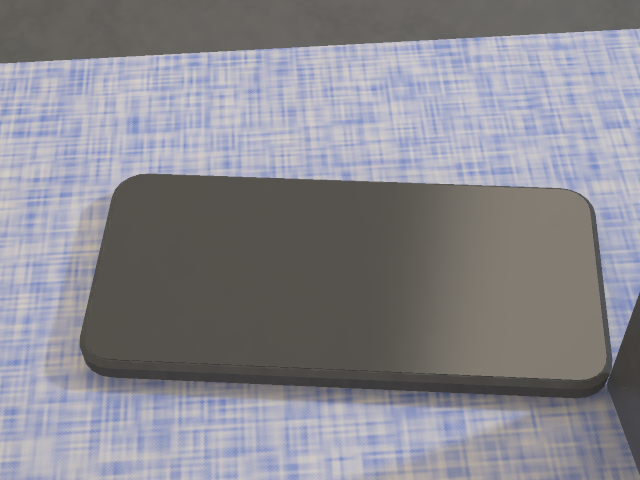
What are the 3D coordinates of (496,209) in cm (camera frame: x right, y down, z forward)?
(5.5, -1.0, 35.3)

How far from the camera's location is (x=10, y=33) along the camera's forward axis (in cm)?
136.2

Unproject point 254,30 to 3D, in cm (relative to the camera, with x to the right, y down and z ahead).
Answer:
(-7.9, -25.3, 135.8)

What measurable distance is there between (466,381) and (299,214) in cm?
7.7

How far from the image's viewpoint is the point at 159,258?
1.126 ft

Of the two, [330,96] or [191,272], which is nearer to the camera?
[191,272]

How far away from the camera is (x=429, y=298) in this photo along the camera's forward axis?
0.333 m

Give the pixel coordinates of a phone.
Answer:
[350,286]

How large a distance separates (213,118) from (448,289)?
0.361 feet

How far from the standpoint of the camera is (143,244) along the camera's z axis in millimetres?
347

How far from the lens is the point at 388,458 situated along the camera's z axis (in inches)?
12.19

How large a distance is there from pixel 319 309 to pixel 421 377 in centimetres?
3.7

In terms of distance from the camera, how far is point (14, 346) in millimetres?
334

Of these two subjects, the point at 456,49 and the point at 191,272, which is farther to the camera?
the point at 456,49

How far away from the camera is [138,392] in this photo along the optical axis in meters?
0.324

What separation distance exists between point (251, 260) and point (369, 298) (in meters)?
0.038

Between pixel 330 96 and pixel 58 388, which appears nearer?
pixel 58 388

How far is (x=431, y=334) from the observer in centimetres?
32.5
